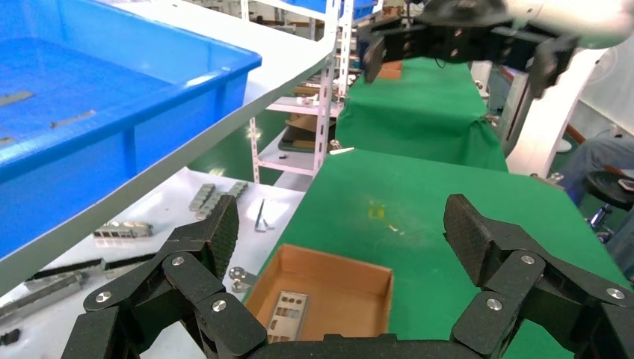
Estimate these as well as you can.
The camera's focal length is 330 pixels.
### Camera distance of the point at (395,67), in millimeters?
Along the camera's viewing axis, the point at (395,67) is 1621 millimeters out.

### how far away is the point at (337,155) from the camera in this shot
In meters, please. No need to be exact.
The estimated depth of the point at (337,155) from the camera is 0.90 meters.

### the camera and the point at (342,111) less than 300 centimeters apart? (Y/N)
Y

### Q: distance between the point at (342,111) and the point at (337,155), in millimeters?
From the point at (342,111) to the point at (337,155) it is 546 millimeters.

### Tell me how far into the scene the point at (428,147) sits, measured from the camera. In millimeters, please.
From the lens, the point at (428,147) is about 1387 millimeters away.

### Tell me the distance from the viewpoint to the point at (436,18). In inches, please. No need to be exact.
Relative to the camera, the point at (436,18) sits at a depth of 10 inches.

